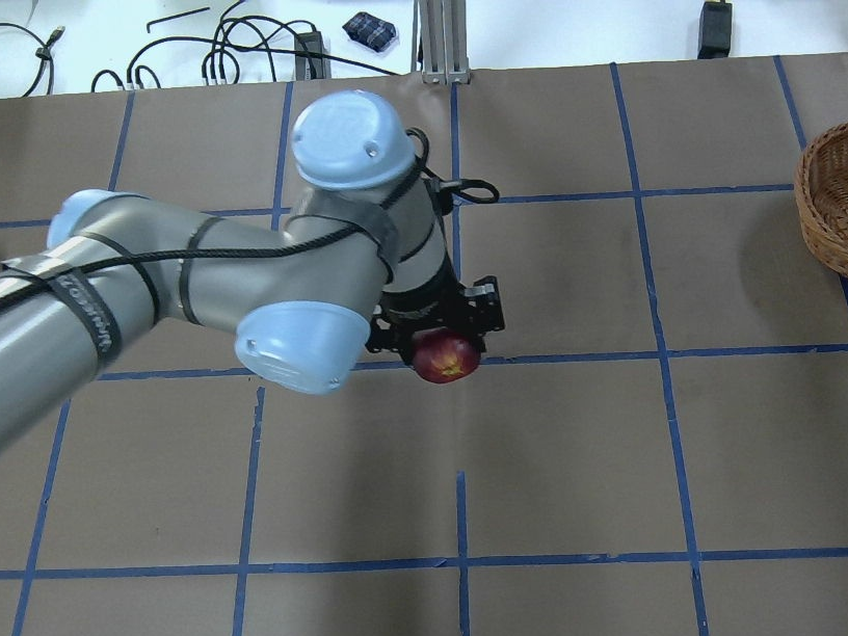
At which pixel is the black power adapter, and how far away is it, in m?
(715, 20), 1.166 m
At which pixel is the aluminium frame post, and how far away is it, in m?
(440, 42), 0.999 m
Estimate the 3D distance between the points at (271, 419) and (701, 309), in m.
0.543
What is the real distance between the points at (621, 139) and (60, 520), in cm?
86.3
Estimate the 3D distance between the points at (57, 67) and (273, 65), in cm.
38.4
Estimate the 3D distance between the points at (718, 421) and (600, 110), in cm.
48.1
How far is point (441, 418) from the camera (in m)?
0.858
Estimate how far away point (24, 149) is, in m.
1.063
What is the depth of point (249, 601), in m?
0.780
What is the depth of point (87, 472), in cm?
85.4
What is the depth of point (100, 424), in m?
0.874
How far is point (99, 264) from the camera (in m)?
0.427
